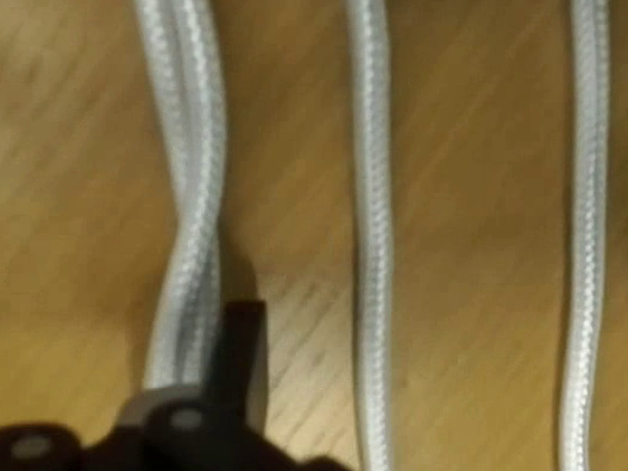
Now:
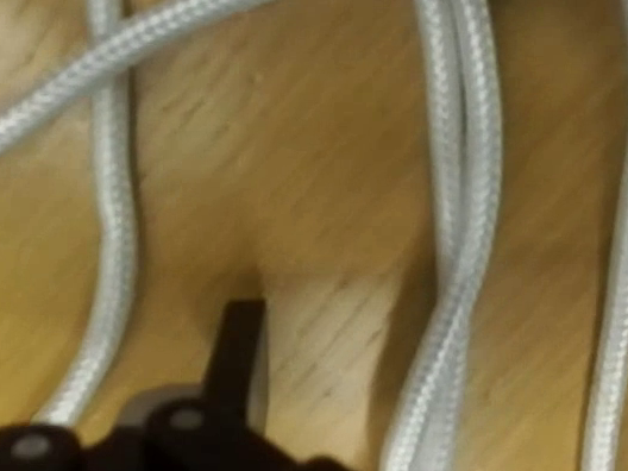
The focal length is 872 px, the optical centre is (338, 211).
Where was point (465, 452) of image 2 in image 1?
hidden
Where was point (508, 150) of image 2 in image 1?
[230, 83]
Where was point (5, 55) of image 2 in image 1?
out of view
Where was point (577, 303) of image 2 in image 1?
[325, 240]
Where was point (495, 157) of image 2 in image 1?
[212, 91]
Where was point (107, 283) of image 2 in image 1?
out of view
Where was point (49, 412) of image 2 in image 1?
out of view
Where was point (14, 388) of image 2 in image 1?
out of view
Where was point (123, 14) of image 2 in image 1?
out of view
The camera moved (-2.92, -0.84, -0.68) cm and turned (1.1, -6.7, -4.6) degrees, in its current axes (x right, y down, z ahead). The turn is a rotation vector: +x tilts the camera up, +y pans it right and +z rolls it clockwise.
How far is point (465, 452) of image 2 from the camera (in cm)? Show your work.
In image 1: hidden, so can't triangulate
Depth ≈ 17.1 cm
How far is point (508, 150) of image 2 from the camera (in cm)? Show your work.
In image 1: (230, 83)
Lens distortion: small
With the camera's turn undone = (230, 83) rotated by (-1.1, 6.7, 4.6) degrees = (342, 97)
Disparity in x = 342 - 508 = -166 px
Pixels from centre = 342 - 338 = 4 px
Depth = (focal length · move right - pixels from centre · move ahead) / disparity = (872 · (-2.92) - 4 · (-0.68)) / (-166) = (-2546.24 - (-2.72)) / (-166) = -2543.52 / (-166) = 15.3 cm
